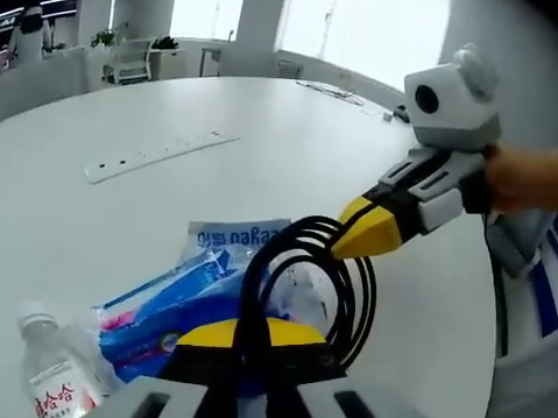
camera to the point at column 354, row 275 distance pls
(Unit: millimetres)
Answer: 251 mm
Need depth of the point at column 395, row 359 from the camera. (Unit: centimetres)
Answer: 17.8 cm
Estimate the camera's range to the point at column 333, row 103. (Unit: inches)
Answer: 41.6 in
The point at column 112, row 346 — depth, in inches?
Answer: 3.8 in
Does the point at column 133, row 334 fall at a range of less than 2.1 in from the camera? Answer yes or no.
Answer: No
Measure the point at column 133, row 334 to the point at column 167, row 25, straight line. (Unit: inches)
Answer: 192.7 in
